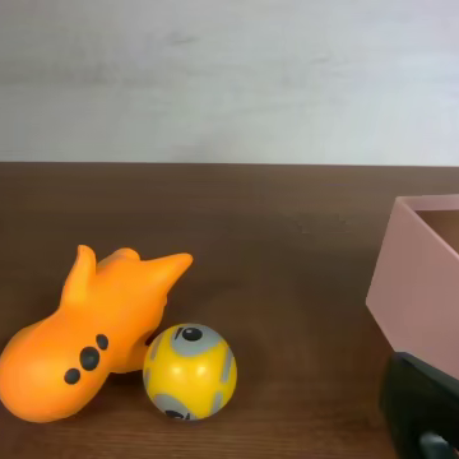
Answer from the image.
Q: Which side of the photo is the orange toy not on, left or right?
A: Right.
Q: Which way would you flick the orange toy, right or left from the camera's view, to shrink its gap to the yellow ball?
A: Right.
